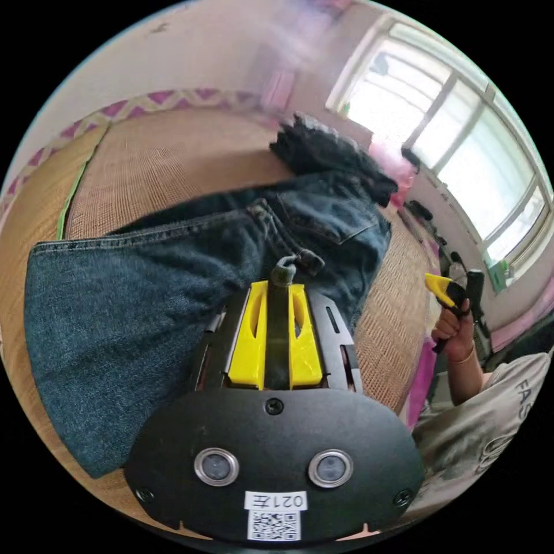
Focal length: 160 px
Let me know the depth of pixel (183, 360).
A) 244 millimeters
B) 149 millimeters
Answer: B
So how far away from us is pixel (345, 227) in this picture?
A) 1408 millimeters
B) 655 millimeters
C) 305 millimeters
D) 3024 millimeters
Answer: C
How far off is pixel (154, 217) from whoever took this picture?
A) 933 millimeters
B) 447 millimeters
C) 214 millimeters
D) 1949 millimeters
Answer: C
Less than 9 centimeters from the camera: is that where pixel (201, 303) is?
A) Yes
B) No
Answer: B
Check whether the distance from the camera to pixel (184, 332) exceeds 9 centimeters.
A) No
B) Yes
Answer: B
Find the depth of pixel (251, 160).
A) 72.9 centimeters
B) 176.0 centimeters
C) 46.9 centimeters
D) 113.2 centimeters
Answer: C
